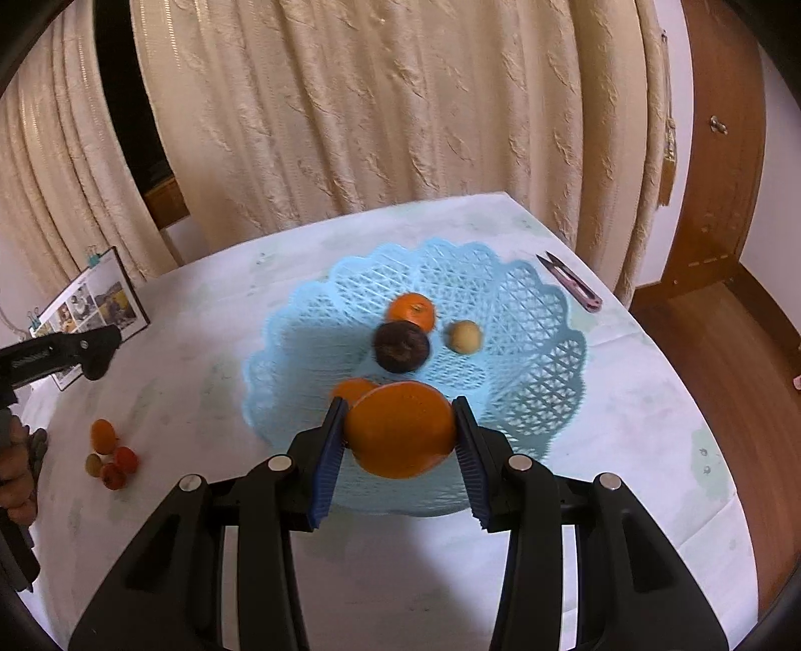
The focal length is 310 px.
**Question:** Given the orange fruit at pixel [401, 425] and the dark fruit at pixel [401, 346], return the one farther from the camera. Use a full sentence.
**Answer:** Comparing how far the orange fruit at pixel [401, 425] and the dark fruit at pixel [401, 346] are from the camera, the farther is the dark fruit.

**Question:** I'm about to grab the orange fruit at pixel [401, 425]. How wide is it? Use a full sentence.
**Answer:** The width of the orange fruit at pixel [401, 425] is 38 mm.

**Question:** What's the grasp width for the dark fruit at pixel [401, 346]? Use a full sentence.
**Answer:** Edge to edge, the dark fruit at pixel [401, 346] spans 38 mm.

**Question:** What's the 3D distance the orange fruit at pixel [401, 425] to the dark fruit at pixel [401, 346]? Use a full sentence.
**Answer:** Measured point to point, the orange fruit at pixel [401, 425] and the dark fruit at pixel [401, 346] are 112 mm apart.

